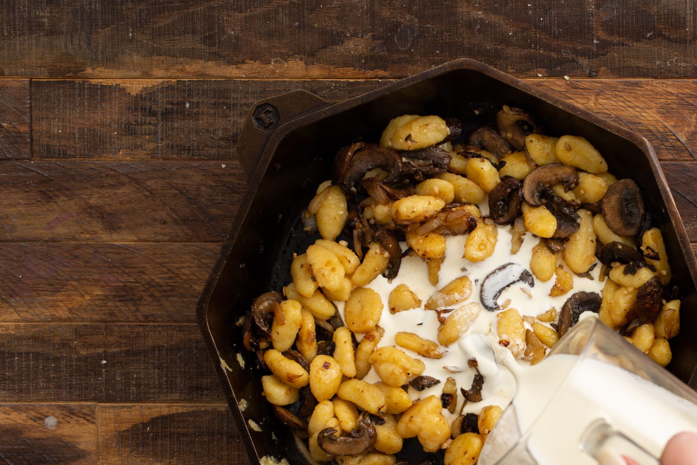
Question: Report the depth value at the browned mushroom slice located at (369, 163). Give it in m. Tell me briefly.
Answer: It's roughly 0.523 m from the lens.

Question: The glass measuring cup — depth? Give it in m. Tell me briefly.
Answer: The glass measuring cup sits about 0.370 m away.

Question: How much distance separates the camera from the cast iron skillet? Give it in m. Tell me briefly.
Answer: About 0.538 m from the camera.

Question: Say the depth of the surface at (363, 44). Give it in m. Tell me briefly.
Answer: I'd estimate 0.556 m.

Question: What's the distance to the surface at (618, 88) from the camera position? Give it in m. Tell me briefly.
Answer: Approximately 0.555 m.

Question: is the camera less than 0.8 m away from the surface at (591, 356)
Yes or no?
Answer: yes

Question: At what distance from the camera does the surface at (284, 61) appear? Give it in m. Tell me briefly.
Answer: It's 0.557 m away.

